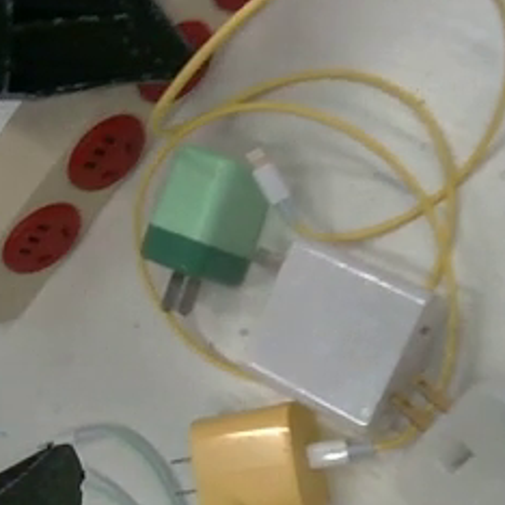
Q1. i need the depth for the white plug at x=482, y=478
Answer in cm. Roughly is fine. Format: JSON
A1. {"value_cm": 27}

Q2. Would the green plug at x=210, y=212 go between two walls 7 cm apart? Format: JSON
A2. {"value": true}

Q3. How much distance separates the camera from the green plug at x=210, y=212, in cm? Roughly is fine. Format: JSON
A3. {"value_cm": 30}

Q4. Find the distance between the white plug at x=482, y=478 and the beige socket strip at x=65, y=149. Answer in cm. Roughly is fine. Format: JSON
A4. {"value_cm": 19}

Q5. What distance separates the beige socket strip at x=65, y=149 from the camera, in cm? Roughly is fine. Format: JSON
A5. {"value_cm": 32}

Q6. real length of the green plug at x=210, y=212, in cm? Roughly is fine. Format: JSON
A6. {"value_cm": 6}

